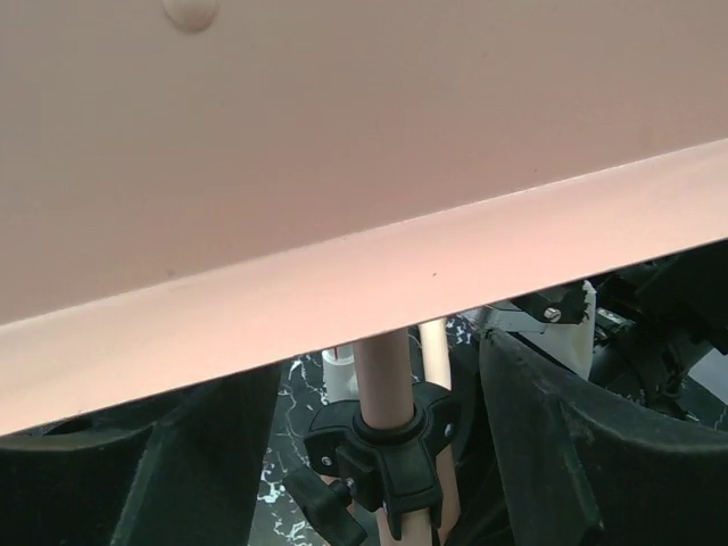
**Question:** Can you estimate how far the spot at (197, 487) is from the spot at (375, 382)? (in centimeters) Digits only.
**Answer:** 9.0

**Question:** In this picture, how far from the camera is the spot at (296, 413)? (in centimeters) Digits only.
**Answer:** 59.4

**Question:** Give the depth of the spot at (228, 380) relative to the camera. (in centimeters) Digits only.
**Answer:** 10.1

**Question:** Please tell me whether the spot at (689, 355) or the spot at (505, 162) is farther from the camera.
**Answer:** spot at (689, 355)

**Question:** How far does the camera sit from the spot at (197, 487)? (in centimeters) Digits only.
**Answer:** 8.7

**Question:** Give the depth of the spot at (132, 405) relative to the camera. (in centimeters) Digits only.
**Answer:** 8.7

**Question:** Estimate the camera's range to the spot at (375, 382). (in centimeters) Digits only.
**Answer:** 17.1

